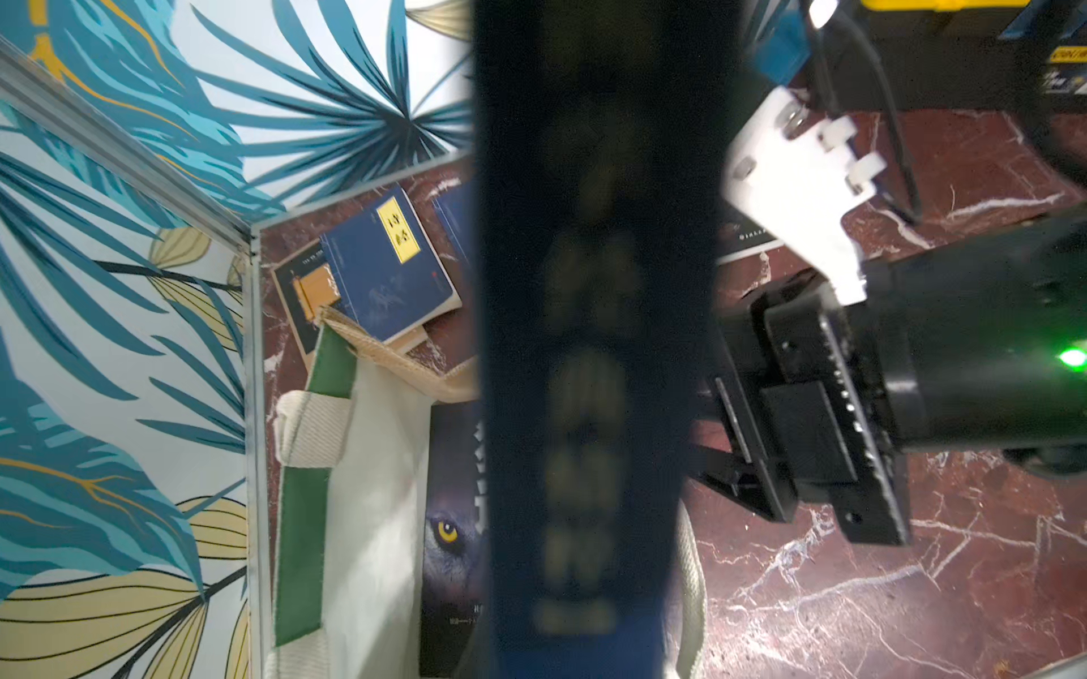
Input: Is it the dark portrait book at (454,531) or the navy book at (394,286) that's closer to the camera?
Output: The dark portrait book
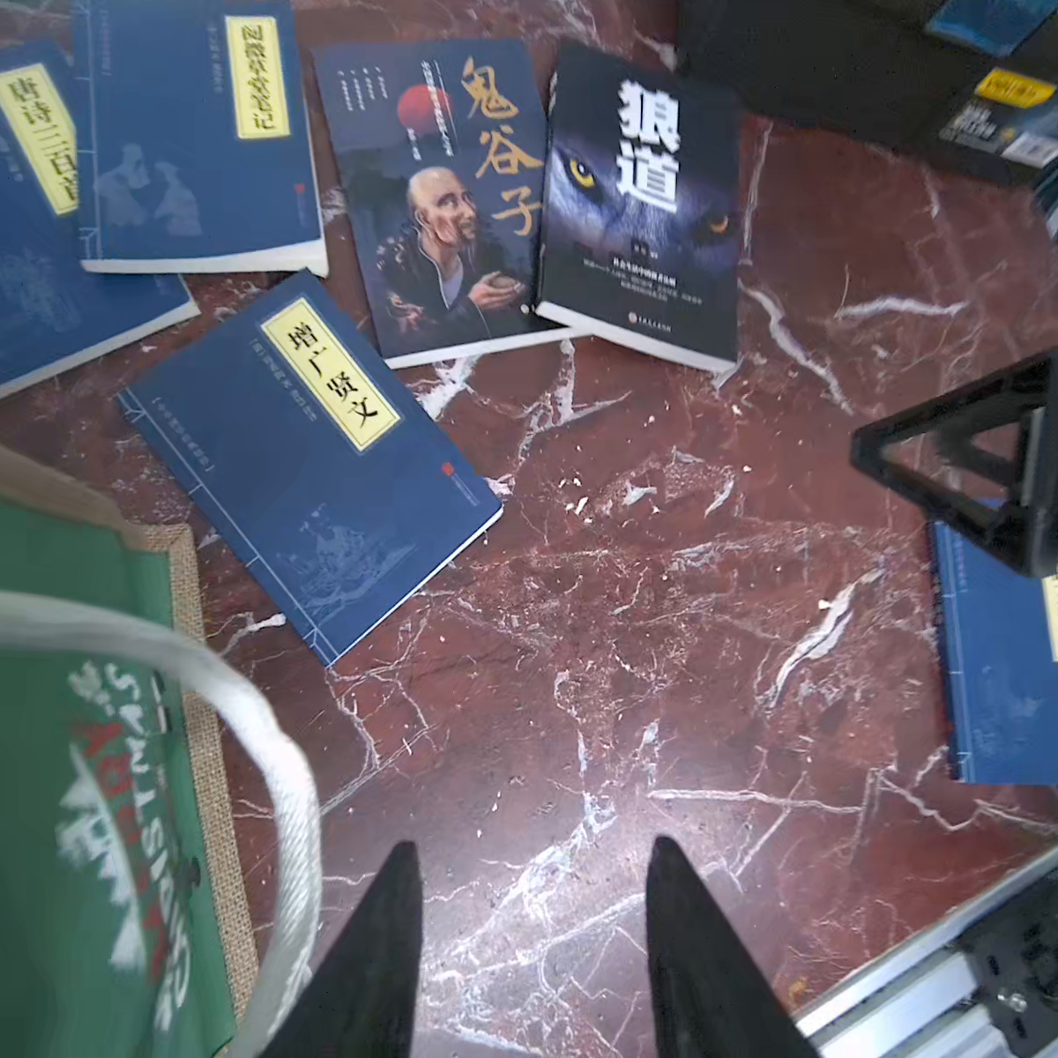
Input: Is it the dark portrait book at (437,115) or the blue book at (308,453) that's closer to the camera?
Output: The blue book
